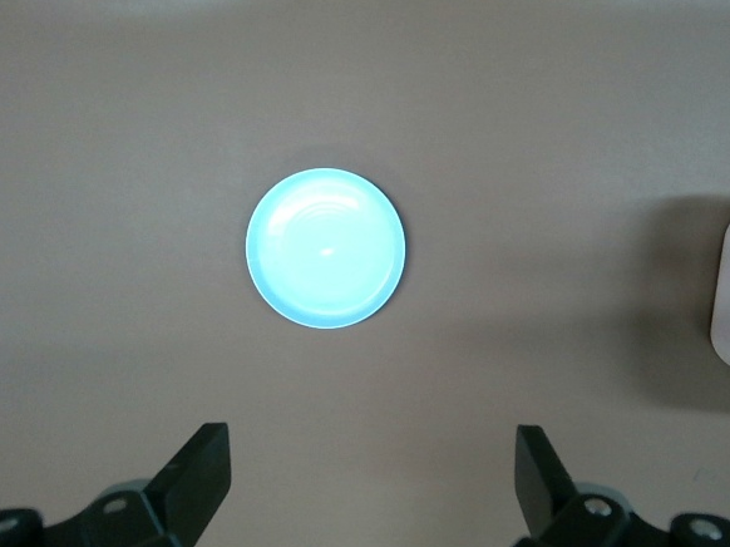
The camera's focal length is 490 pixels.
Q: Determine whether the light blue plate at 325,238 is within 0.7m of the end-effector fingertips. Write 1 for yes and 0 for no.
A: 1
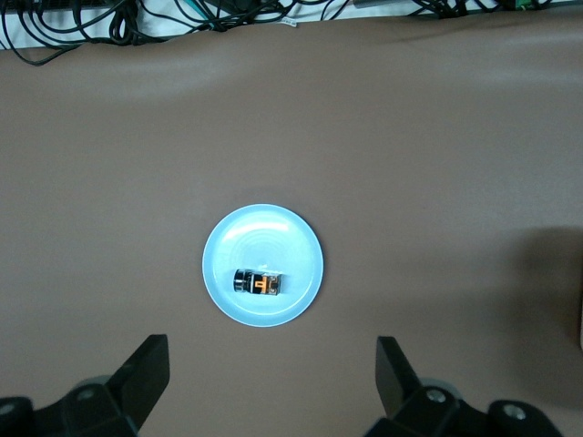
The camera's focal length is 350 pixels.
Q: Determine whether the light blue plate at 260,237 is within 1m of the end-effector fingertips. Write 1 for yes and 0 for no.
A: 1
